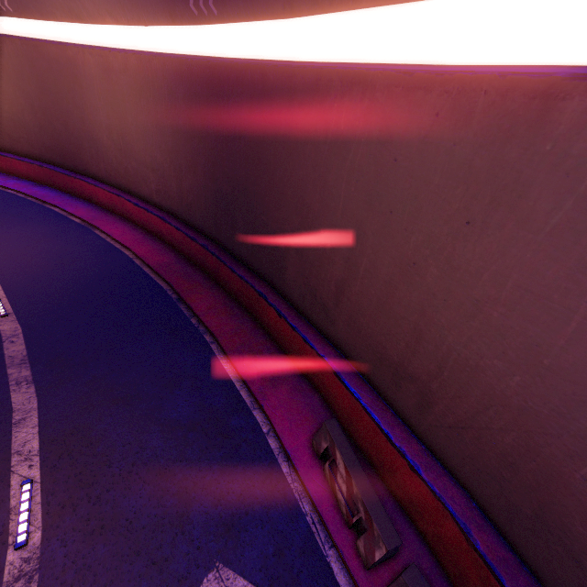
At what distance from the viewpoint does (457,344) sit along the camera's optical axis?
16.8 ft

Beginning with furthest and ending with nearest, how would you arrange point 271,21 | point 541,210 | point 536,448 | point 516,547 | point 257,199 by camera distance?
point 257,199, point 271,21, point 516,547, point 536,448, point 541,210

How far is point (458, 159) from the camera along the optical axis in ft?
14.9

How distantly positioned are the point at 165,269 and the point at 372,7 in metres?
11.1

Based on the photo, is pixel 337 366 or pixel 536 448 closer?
pixel 536 448

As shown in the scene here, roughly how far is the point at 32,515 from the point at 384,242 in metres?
8.57

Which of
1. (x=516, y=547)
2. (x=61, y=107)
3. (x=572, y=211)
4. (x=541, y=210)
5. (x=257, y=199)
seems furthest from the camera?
(x=61, y=107)

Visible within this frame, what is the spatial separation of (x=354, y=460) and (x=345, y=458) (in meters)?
0.19

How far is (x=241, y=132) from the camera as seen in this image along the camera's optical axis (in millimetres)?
9266

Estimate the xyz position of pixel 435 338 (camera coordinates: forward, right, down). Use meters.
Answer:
(5.49, 2.65, 0.85)

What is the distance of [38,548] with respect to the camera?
512cm

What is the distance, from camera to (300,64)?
686 centimetres

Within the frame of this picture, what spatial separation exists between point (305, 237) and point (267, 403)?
15.4 ft

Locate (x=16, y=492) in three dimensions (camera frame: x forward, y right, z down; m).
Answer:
(5.73, -5.41, 3.89)

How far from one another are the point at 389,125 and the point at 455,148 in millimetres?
1438

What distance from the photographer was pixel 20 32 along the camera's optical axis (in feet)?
51.3

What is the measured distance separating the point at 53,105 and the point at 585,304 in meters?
23.9

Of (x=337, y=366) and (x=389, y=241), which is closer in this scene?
(x=389, y=241)

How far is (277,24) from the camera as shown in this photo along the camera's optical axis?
24.0 ft

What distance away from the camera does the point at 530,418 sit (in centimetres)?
434

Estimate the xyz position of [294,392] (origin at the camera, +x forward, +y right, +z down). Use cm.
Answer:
(840, 4, 282)

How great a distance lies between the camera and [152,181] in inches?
575

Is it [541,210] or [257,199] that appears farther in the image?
[257,199]
